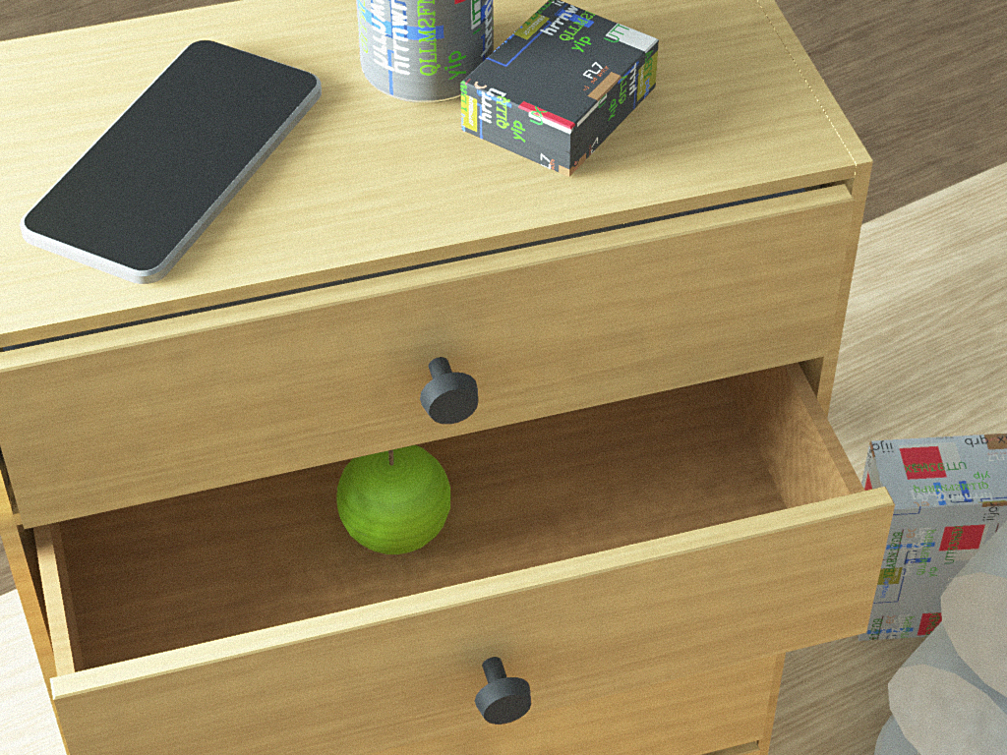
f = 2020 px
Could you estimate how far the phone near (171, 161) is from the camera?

94.9 cm

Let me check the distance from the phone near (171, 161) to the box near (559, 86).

18.5 cm

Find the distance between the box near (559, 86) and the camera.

95.1 cm

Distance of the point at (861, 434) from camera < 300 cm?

yes

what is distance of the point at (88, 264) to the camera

91.1 cm

